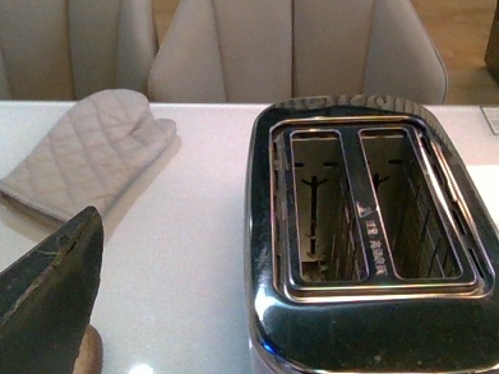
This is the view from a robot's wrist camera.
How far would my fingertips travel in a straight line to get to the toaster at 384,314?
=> roughly 183 mm
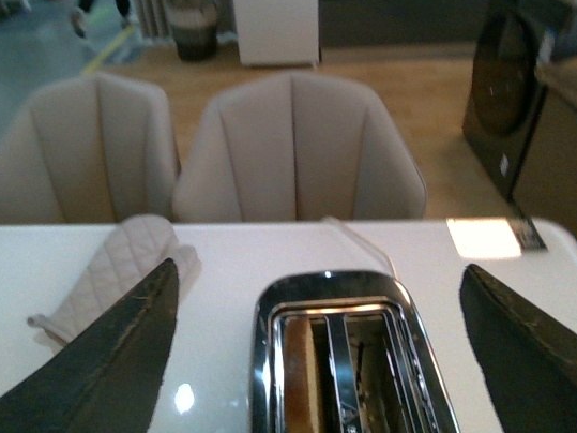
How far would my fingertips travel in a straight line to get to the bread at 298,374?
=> roughly 277 mm
